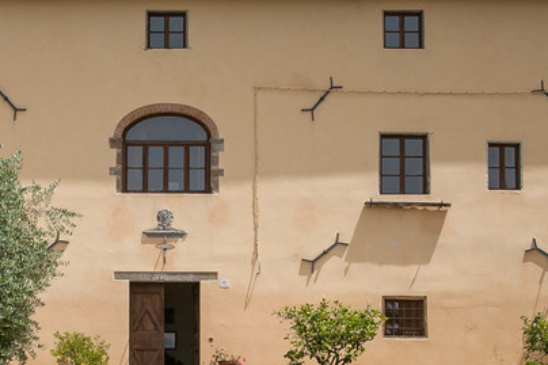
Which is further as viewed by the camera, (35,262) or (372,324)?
(372,324)

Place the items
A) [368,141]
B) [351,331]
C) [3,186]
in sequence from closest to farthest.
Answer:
[3,186] → [351,331] → [368,141]

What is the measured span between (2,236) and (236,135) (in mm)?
6054

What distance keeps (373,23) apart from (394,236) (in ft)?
11.5

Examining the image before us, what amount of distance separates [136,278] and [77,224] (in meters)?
1.28

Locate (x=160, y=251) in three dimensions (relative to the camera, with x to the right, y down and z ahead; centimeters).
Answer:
(-180, 110, 1624)

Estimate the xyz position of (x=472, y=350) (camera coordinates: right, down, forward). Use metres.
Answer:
(3.13, 2.66, 16.35)

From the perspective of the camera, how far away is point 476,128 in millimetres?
17006

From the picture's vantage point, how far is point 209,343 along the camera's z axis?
52.6ft

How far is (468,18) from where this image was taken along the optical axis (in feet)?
56.7

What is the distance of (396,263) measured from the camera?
16481mm

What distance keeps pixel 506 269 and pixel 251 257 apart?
4.06 meters

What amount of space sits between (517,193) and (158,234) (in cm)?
578

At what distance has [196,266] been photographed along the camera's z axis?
53.3ft

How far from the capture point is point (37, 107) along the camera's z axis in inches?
648

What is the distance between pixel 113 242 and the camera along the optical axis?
16.2 meters

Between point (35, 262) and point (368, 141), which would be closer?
point (35, 262)

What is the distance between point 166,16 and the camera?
16971mm

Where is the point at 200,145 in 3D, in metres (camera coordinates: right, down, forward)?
(-1.20, -0.58, 16.68)

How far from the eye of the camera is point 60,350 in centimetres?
1544

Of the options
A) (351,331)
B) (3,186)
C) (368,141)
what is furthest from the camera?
(368,141)

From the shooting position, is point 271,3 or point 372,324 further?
point 271,3

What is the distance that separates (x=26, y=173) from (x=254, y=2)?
4.60m
